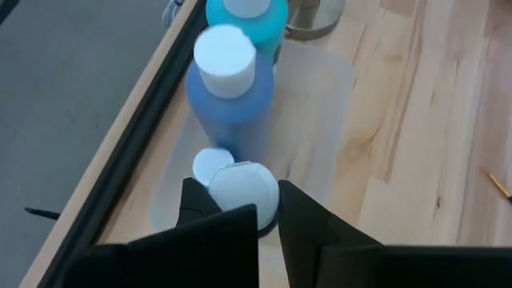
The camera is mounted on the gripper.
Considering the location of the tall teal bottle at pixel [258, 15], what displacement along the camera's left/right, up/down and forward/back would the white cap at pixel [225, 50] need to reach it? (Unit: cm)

1.5 cm right, 3.1 cm up and 3.1 cm forward

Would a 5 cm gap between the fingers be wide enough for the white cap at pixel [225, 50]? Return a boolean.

true

